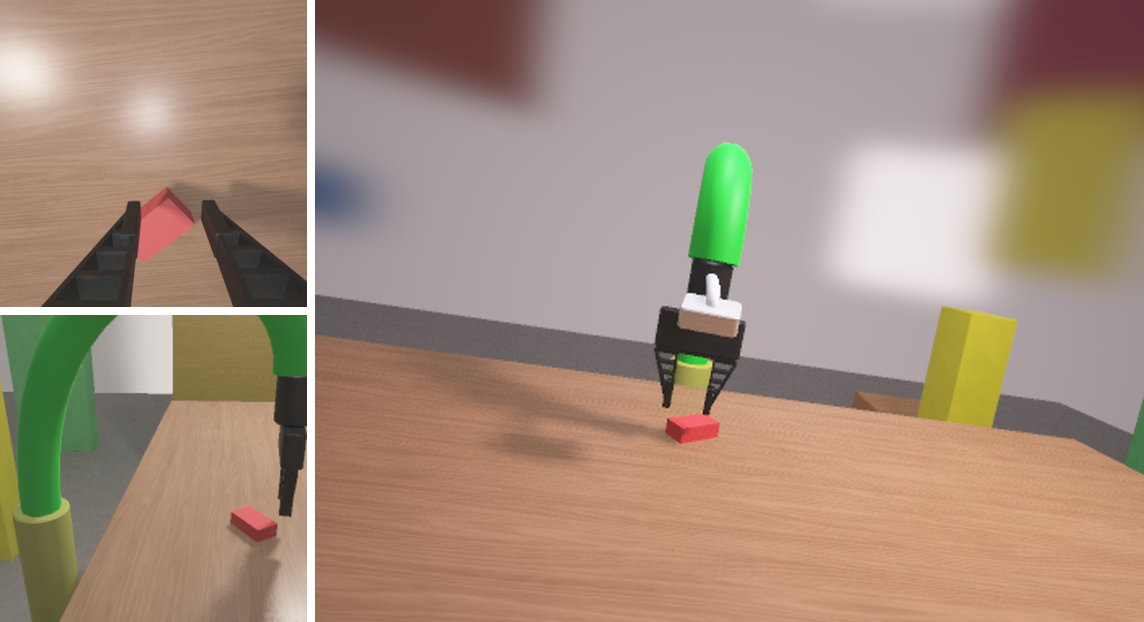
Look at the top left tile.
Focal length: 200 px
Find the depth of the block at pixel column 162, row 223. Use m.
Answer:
I'd estimate 0.176 m.
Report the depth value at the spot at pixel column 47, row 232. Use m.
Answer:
Estimated at 0.201 m.
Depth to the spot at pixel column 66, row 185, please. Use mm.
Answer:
It's roughly 186 mm from the lens.
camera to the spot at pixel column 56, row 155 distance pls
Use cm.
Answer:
17.7 cm.
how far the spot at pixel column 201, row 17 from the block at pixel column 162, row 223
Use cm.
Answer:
Somewhere around 16.5 cm.
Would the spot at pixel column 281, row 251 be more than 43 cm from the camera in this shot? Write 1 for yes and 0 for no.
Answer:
0
